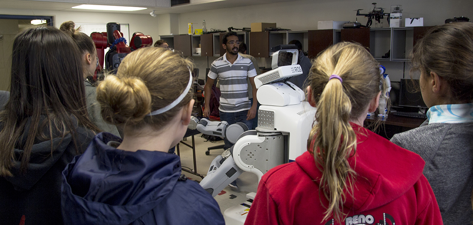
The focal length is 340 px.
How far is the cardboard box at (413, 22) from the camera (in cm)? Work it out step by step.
Opposite edges: (404, 22), (423, 21)
Physical size ≈ 20.2 cm
Size in the image = √((423 − 404)² + (22 − 21)²) = 19 px
Distance = focal length × physical size / size in the image = 340 × 20.2 / 19 = 361.5 cm
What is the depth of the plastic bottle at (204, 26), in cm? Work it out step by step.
Opposite edges: (203, 20), (205, 33)
Physical size ≈ 26.1 cm
Size in the image = √((205 − 203)² + (33 − 20)²) = 13 px
Distance = focal length × physical size / size in the image = 340 × 26.1 / 13 = 682.6 cm
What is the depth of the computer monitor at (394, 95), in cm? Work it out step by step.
Opposite edges: (395, 81), (393, 106)
Physical size ≈ 28.2 cm
Size in the image = √((395 − 393)² + (106 − 81)²) = 25 px
Distance = focal length × physical size / size in the image = 340 × 28.2 / 25 = 383.5 cm
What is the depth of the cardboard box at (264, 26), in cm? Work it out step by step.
Opposite edges: (250, 27), (276, 26)
Physical size ≈ 38.9 cm
Size in the image = √((276 − 250)² + (27 − 26)²) = 26 px
Distance = focal length × physical size / size in the image = 340 × 38.9 / 26 = 508.7 cm
